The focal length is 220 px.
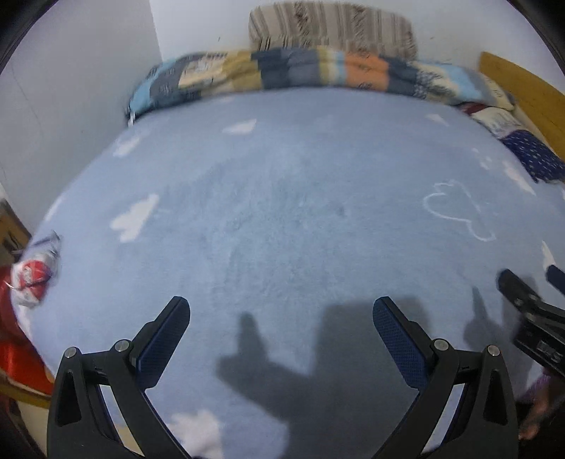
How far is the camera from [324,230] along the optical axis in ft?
0.774

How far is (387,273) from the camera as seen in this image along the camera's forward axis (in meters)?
0.195

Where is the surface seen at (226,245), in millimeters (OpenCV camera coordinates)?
(-60, 11, 233)

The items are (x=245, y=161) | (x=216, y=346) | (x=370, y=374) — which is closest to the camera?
(x=370, y=374)

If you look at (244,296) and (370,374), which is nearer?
(370,374)

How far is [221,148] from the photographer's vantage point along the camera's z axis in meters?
0.384

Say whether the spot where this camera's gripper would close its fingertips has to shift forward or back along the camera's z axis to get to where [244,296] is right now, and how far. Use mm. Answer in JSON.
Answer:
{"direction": "forward", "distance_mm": 64}

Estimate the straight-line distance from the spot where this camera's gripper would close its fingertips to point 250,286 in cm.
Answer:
7.7

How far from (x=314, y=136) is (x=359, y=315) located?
1.087 ft

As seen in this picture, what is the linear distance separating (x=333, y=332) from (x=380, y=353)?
1.82 inches

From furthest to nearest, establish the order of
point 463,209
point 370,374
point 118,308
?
point 463,209
point 118,308
point 370,374

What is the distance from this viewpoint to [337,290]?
0.190 metres

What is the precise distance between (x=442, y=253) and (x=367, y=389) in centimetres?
17.0

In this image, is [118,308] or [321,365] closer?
[321,365]

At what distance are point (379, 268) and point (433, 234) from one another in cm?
9.4

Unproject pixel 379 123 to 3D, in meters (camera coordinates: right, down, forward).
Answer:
(0.226, -0.257, 0.417)

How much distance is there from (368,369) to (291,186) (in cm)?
23.4

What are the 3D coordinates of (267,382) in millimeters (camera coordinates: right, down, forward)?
(-11, 118, 144)

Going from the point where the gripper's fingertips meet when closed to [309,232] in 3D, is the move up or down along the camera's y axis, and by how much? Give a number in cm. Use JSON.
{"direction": "up", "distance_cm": 3.8}

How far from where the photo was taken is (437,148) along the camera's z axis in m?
0.347

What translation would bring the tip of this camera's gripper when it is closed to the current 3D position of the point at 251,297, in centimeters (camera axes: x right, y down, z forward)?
(-2.8, 2.3, 6.2)

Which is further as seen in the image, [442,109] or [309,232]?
[442,109]

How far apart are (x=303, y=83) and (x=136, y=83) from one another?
0.790 metres

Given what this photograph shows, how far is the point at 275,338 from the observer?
16.8 centimetres

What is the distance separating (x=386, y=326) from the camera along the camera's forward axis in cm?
9.1

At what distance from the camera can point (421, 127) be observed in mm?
413

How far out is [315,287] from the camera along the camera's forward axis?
194mm
